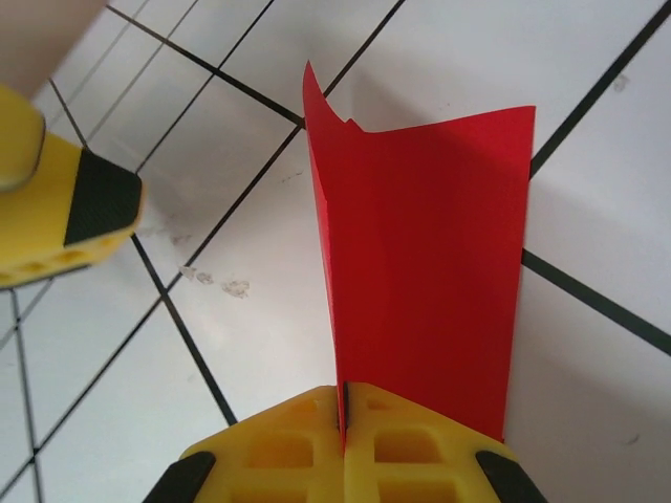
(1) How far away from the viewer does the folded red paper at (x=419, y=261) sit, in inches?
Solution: I'd estimate 4.9in.
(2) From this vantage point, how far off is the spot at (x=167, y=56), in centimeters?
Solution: Approximately 29.8cm.
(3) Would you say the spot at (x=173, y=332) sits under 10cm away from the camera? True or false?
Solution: false
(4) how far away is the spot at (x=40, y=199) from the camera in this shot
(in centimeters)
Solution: 11.5cm or so.
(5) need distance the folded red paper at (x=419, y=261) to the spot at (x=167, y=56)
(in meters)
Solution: Looks like 0.272m.
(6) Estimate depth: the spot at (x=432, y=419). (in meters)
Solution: That's 0.073m.
